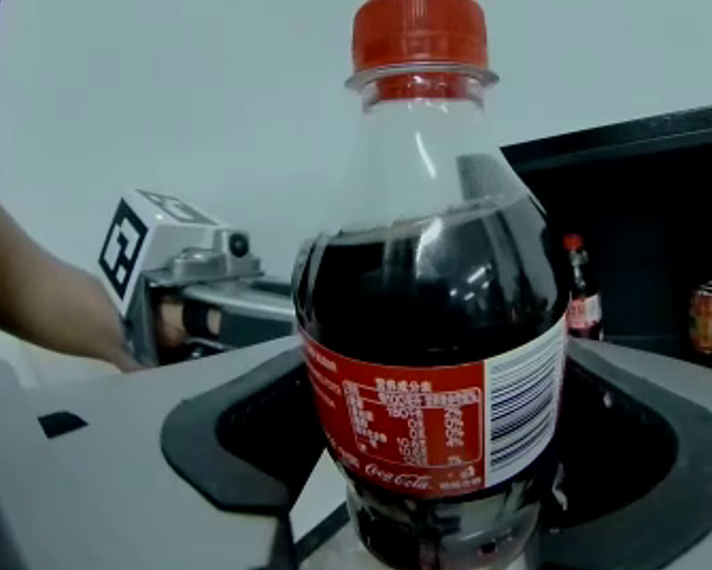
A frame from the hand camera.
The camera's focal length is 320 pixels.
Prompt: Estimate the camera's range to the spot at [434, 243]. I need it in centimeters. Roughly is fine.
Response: 6 centimeters

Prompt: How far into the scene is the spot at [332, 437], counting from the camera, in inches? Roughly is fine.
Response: 3 inches

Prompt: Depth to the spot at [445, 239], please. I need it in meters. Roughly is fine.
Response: 0.06 meters

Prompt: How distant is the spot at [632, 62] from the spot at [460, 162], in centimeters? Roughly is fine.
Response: 66 centimeters

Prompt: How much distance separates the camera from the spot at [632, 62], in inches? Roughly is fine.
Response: 14 inches

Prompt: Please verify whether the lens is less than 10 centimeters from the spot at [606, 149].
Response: nope

